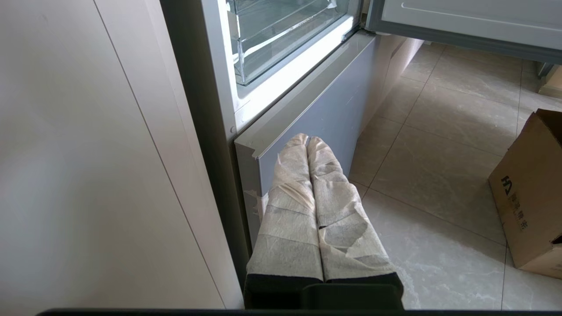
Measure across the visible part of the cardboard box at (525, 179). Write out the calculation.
True span ~ 60.5 cm
Edges: (525, 124), (525, 270)
Span in pixels = 270 - 124 = 146 px
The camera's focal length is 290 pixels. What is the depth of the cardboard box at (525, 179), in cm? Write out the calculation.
Distance = focal length * true span / span in pixels = 290 * 60.5 / 146 = 120.2 cm
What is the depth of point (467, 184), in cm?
144.1
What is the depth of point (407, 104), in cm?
191.0
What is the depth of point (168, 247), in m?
0.482
